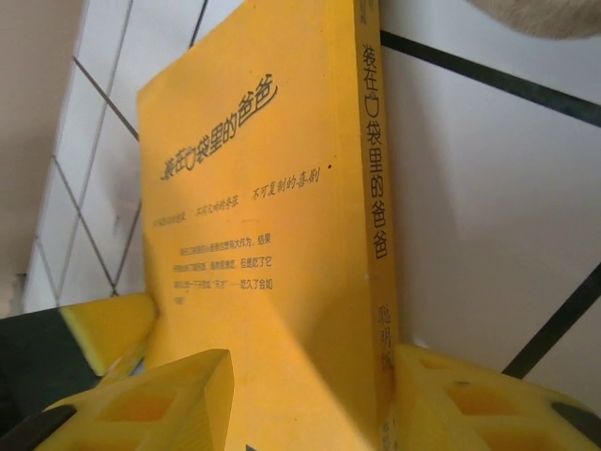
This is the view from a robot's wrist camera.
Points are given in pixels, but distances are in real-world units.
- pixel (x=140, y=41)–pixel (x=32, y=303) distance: 34 cm.
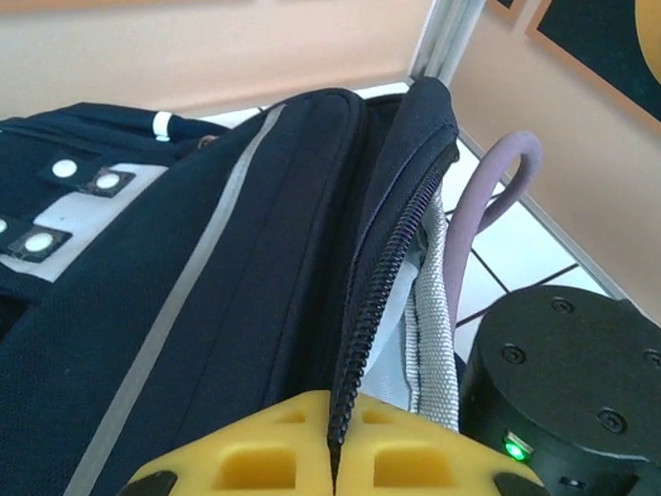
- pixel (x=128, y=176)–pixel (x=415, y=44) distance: 43 cm.
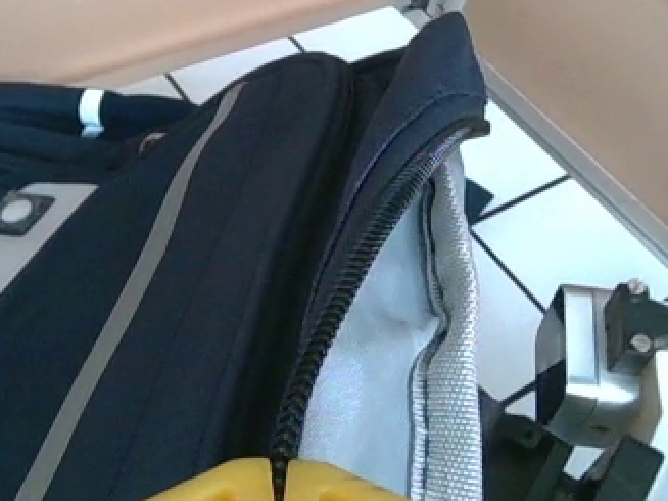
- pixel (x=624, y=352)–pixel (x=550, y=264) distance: 25 cm.
